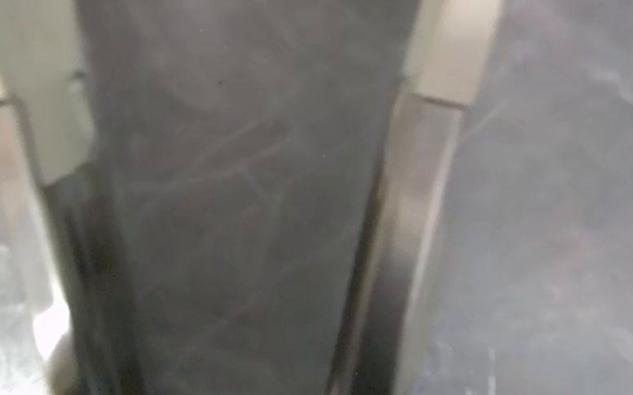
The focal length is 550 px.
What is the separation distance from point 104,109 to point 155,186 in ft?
0.048

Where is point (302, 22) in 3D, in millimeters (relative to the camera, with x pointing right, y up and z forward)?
(-2, 26, 85)

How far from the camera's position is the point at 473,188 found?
9.8 centimetres

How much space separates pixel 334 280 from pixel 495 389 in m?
0.035

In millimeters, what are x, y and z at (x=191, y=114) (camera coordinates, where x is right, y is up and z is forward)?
(-20, 13, 87)

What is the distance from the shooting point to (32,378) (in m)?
0.096

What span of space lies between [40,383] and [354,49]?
0.254 ft

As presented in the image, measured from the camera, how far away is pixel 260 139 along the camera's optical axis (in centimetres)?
9.0

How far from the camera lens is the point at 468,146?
0.096m

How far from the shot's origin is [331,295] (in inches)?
3.95

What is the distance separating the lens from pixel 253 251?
0.096 m

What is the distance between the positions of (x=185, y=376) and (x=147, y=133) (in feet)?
0.137

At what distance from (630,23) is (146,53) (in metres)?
0.078

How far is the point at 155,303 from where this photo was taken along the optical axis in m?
0.096

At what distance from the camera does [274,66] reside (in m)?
0.087

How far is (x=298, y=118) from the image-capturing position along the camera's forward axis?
90mm

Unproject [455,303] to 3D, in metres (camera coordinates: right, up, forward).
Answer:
(0.023, -0.016, 0.104)
